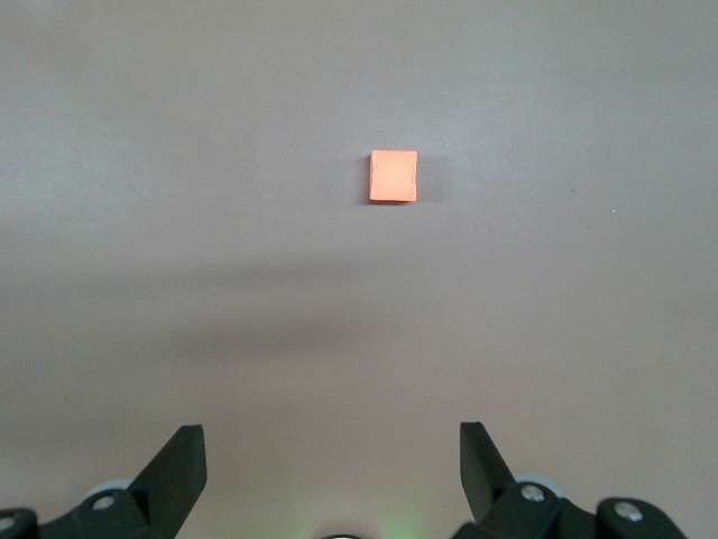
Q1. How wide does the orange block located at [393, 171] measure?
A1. roughly 5.8 centimetres

